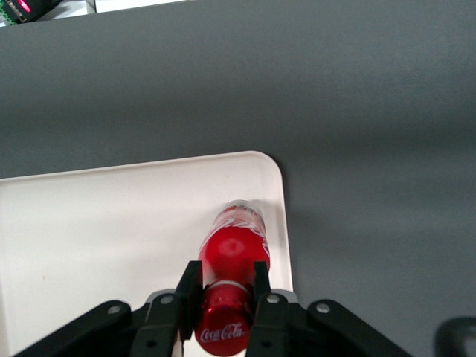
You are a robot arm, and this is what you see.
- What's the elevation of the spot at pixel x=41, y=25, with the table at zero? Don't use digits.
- zero centimetres
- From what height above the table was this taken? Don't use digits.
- thirty-three centimetres
